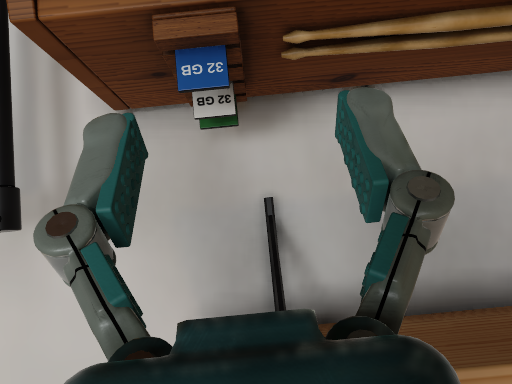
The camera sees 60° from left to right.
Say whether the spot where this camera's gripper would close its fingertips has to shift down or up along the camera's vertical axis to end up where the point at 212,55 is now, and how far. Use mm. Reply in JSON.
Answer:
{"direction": "up", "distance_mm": 80}

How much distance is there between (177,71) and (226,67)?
0.112 ft

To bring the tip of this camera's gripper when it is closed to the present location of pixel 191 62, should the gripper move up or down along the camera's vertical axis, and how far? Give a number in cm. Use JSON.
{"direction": "up", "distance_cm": 7.5}

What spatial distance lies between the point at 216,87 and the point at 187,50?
0.033 meters

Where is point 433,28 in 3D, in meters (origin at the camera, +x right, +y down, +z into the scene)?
(0.131, -0.121, 0.325)

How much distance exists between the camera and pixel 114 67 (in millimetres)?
366

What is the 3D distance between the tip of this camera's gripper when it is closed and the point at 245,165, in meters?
0.367

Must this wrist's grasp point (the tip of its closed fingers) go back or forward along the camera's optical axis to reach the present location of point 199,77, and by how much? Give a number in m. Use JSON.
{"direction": "forward", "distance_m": 0.184}

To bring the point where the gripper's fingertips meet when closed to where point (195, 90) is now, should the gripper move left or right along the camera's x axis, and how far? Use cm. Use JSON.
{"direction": "left", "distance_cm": 3.7}

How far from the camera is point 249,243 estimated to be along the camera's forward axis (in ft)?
1.565

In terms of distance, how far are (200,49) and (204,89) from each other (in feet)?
0.093

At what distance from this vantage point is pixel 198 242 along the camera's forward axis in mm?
478

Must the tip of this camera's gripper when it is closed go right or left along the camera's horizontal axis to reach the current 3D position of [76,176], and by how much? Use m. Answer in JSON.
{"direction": "left", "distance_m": 0.038}

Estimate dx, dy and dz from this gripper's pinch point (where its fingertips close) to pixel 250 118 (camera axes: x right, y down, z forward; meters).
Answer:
(-0.002, -0.067, 0.372)

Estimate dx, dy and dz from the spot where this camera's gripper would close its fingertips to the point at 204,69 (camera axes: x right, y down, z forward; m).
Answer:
(-0.031, -0.070, 0.185)

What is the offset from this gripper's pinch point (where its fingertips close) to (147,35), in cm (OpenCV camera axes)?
(-7.4, -9.8, 19.8)

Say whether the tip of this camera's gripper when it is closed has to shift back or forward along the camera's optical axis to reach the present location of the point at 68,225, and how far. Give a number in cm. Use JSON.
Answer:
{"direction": "back", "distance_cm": 2.8}

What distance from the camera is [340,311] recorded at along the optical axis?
1.535ft

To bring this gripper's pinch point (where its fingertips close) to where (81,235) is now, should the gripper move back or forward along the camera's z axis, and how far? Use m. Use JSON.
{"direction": "back", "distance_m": 0.029}

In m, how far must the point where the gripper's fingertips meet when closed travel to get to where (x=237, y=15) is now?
0.211
